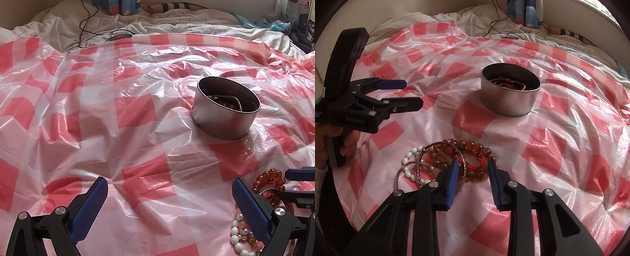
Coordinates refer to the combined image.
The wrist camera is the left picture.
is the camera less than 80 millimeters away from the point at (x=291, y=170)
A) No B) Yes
A
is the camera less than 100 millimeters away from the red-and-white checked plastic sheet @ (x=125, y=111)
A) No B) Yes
A
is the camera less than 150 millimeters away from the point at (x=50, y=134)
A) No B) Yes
A
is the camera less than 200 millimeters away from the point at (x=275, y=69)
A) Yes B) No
B
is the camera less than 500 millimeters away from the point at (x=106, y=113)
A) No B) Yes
B
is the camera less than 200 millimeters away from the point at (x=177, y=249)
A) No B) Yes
B
